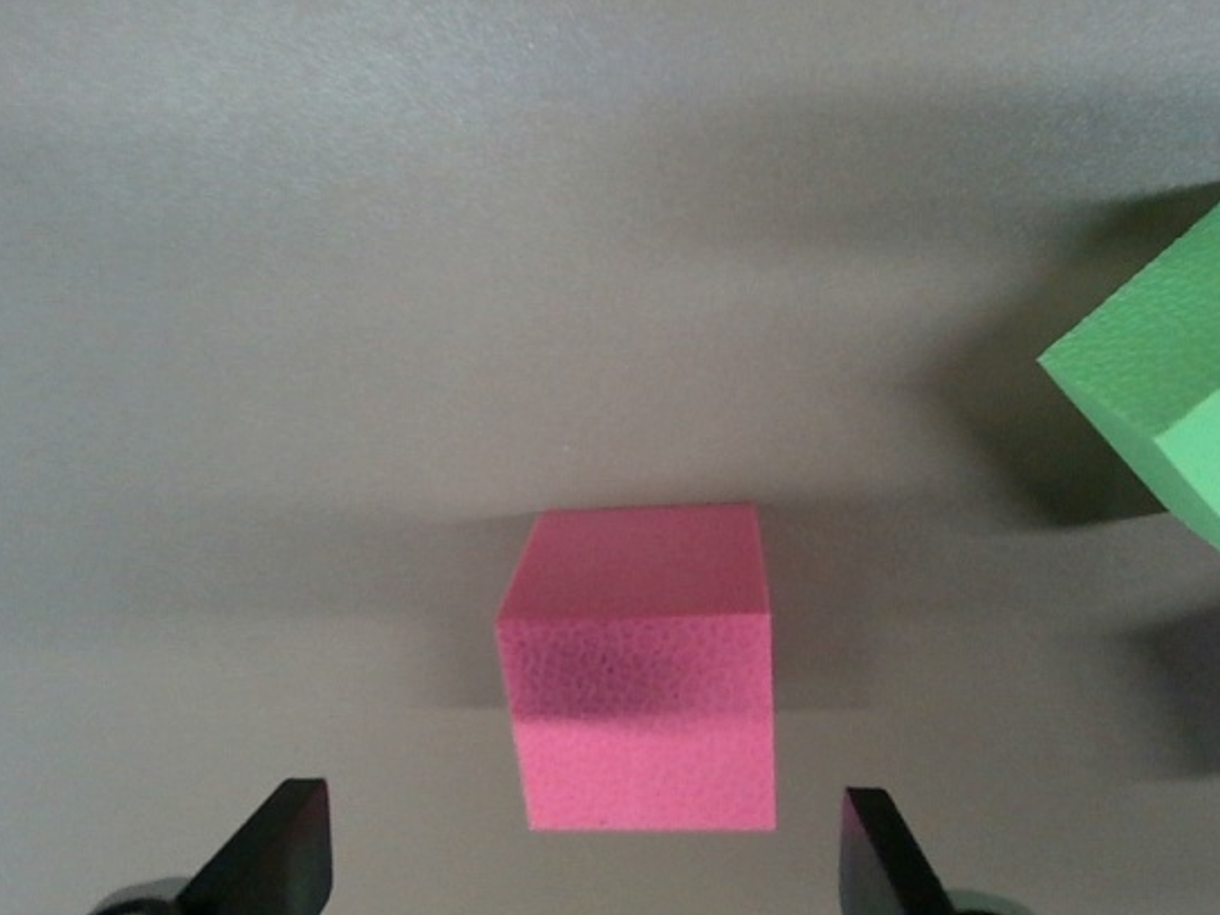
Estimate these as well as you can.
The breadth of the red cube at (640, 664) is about 0.060m.
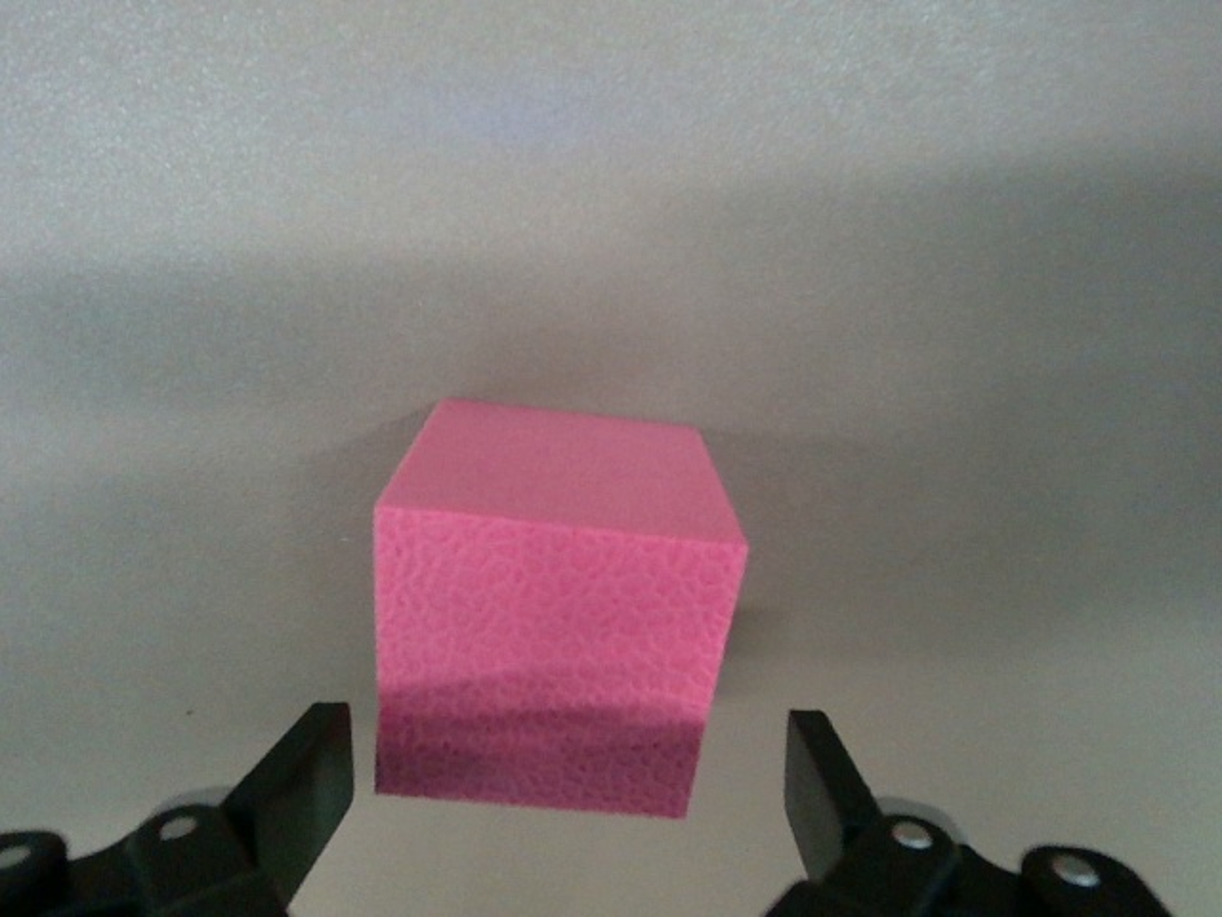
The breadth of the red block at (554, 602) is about 0.060m.
